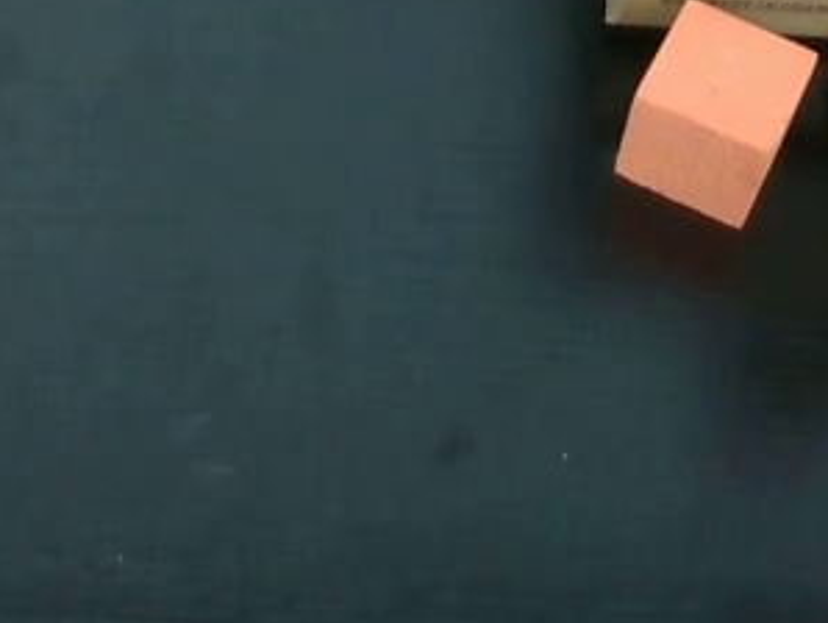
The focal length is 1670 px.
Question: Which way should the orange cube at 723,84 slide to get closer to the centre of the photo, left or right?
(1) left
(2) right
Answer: 1

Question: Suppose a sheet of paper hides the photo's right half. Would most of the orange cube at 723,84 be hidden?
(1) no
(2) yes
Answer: 2

